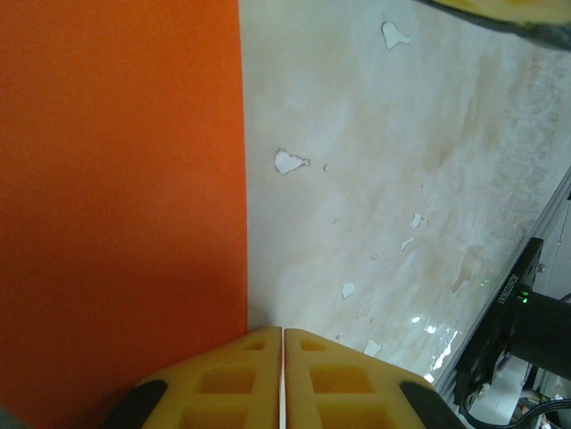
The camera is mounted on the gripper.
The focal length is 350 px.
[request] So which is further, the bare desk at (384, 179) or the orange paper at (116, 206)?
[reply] the bare desk
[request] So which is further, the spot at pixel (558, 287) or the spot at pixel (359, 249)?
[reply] the spot at pixel (558, 287)
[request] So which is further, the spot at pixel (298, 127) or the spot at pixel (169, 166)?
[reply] the spot at pixel (298, 127)
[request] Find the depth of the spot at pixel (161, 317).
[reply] 6.7 cm
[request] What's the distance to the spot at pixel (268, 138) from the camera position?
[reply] 7.6 cm
